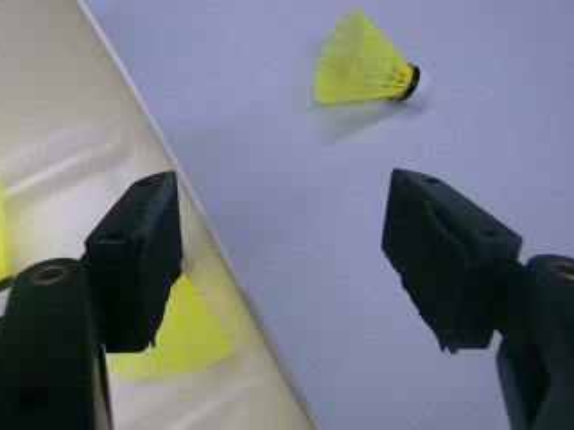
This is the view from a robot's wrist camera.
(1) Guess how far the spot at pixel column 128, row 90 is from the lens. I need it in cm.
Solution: 28.1 centimeters
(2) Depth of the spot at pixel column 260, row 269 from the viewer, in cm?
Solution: 26.1 centimeters
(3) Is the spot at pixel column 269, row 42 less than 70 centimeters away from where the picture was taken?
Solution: Yes
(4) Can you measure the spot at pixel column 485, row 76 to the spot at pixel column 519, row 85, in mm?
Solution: 29 millimeters
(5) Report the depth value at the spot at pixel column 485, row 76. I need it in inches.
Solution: 13.0 inches
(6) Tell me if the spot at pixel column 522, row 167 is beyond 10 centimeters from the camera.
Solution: Yes
